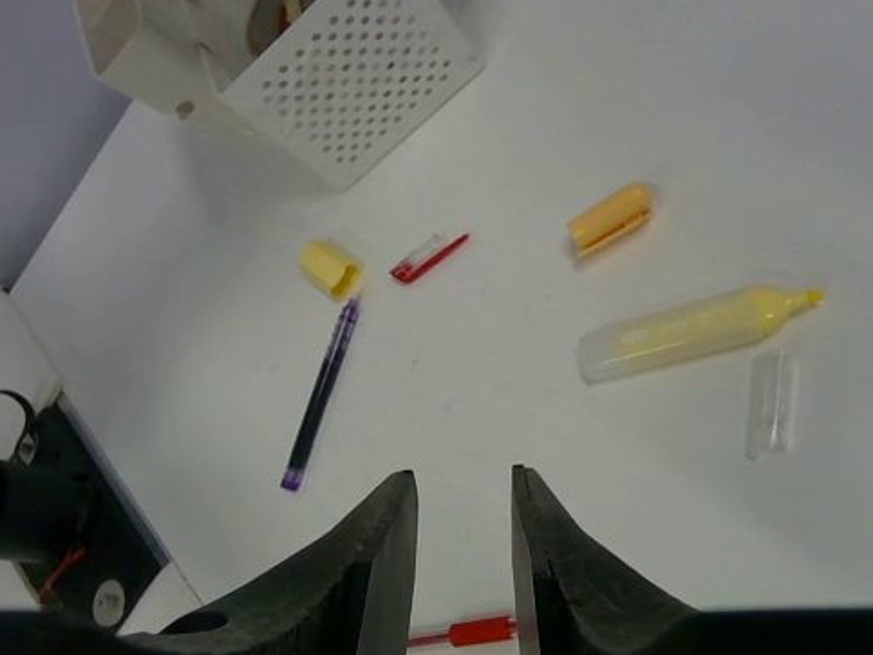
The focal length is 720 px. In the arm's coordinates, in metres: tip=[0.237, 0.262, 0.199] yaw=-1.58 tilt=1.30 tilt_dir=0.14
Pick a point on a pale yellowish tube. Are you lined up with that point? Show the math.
Pale yellowish tube: pixel (734, 319)
Where the gripper would land if lowered vertically: (680, 580)
Error right in the image ≈ 0.038 m
Error up in the image ≈ 0.101 m
Image right, in the arm's axes = (cos(yaw), sin(yaw)) = (cos(-1.58), sin(-1.58)) = (-0.009, -1.000)
Image up, in the arm's axes = (-sin(yaw), cos(yaw)) = (1.000, -0.009)
Move = error right * image right + error up * image up = 0.038 * (-0.009, -1.000) + 0.101 * (1.000, -0.009) = (0.101, -0.039) m
New position = tip + move = (0.237, 0.262) + (0.101, -0.039) = (0.338, 0.223) m
Distance to move = sqrt(0.101^2 + (-0.039)^2) = 0.108 m
Lined up (within 0.02 m)? 0.108 >= 0.02, so no
